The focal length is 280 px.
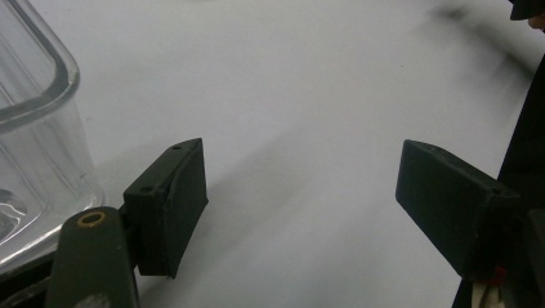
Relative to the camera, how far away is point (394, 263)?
146 mm

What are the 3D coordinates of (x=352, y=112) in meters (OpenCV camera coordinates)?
(0.053, -0.028, 0.186)

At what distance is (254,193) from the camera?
0.136 m

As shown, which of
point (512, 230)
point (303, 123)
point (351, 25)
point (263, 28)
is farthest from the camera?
point (351, 25)

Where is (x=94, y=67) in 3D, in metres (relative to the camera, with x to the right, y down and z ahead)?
(-0.086, -0.042, 0.134)

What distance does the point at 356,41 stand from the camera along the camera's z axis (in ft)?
0.744

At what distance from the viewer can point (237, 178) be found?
0.136m

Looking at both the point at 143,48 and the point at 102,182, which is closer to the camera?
the point at 102,182

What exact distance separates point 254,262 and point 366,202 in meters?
0.073

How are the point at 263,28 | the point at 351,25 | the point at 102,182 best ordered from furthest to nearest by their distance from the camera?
the point at 351,25, the point at 263,28, the point at 102,182

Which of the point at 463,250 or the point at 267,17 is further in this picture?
the point at 267,17

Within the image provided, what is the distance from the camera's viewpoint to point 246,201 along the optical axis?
0.132m

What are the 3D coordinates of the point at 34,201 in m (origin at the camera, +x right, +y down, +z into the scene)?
(-0.088, 0.018, 0.102)

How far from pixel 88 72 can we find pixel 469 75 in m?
0.318

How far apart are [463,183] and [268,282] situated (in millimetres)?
85

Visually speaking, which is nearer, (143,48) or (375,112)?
(143,48)

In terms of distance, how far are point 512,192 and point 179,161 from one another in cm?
8.5

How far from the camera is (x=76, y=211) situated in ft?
0.348

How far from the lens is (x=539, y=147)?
24.7 cm

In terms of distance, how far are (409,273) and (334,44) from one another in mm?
164

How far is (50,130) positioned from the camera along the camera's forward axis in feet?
0.377

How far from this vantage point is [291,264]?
0.127 m
